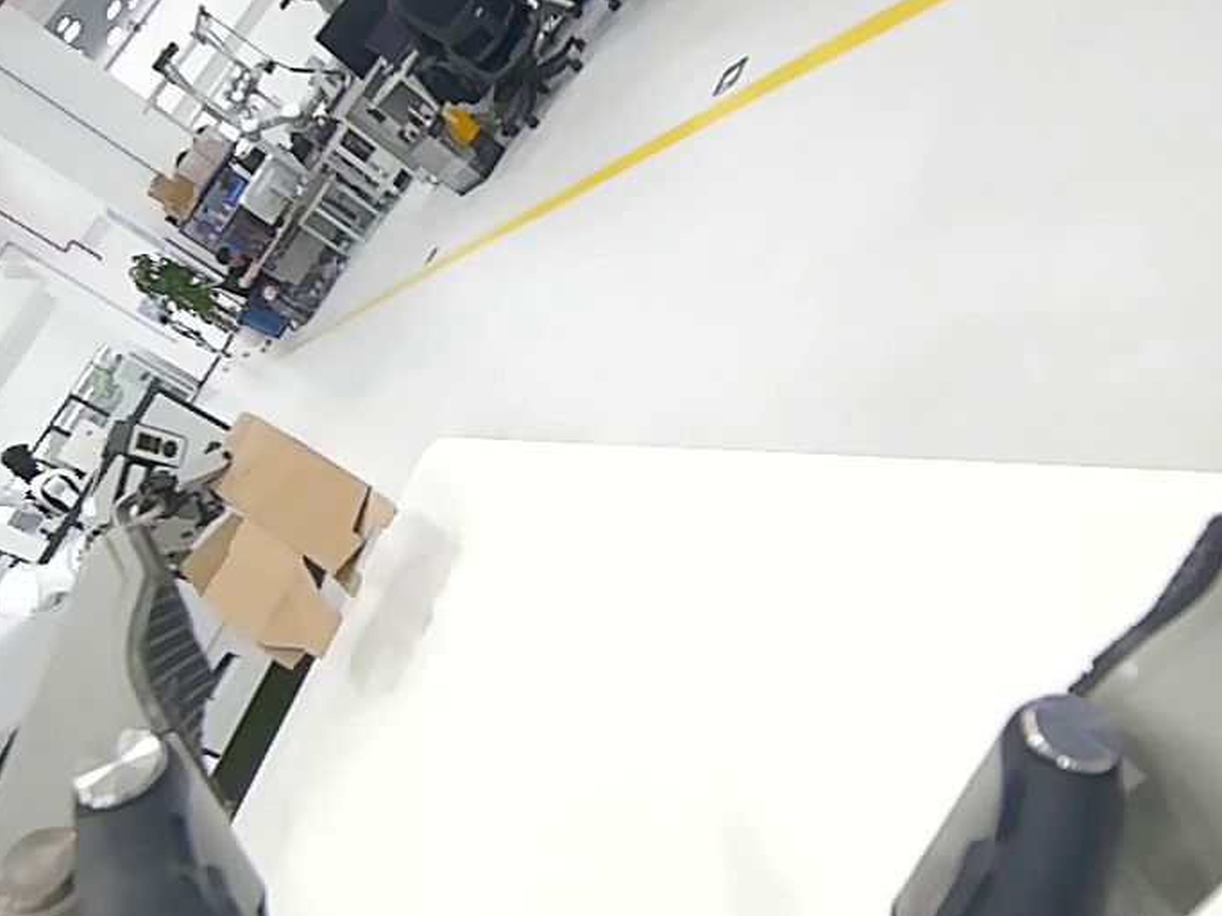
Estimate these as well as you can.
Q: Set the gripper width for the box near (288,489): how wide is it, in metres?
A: Width-wise, the box near (288,489) comes in at 0.079 metres.
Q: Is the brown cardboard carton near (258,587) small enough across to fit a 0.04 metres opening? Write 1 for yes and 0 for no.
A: 0
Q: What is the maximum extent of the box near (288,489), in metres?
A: Judging from the image, the box near (288,489) is about 0.147 metres long.
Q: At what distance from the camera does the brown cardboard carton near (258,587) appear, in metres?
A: The distance from the camera to the brown cardboard carton near (258,587) is 0.710 metres.
